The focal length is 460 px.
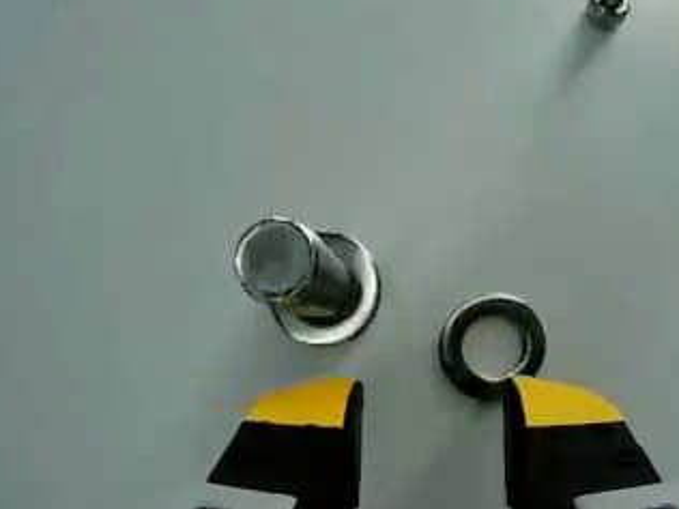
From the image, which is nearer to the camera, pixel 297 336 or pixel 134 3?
pixel 297 336

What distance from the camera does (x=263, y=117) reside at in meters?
0.178

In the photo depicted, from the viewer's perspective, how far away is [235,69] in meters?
0.184

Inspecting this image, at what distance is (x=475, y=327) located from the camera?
0.150 metres

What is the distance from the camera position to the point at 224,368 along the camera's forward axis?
0.162 meters

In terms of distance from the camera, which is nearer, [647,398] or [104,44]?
[647,398]

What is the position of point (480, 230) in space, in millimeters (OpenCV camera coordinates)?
(50, -8, 156)

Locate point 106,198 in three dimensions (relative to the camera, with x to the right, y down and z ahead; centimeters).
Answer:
(-10.5, -2.0, 18.3)

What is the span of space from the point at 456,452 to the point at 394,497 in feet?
0.091

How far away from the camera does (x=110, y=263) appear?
17.7 centimetres

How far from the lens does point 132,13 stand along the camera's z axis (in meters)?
0.203

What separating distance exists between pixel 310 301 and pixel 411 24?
0.438 ft

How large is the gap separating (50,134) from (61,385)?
0.121 m

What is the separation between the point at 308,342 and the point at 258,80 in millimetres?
109

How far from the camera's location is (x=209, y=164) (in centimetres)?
17.7

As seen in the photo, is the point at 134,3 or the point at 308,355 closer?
the point at 308,355

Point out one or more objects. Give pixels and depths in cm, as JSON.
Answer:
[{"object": "steel washer", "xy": [490, 346], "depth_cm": 14.9}, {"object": "thick threaded stud", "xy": [306, 273], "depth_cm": 9.4}]

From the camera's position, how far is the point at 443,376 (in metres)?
0.150
